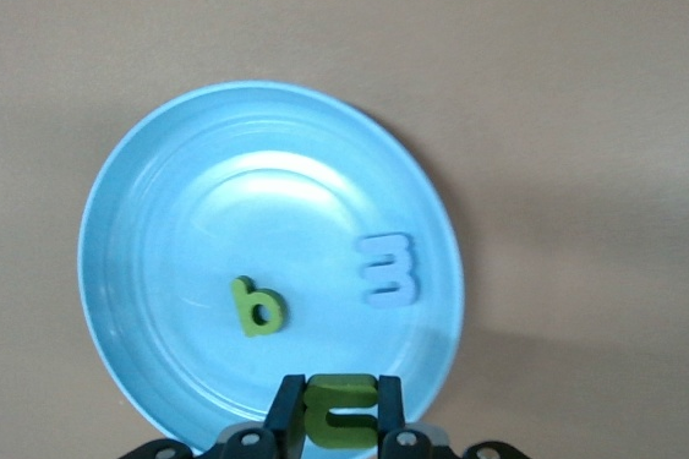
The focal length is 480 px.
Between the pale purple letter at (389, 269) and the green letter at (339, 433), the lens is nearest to the green letter.
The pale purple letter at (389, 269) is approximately 1.1 in in width.
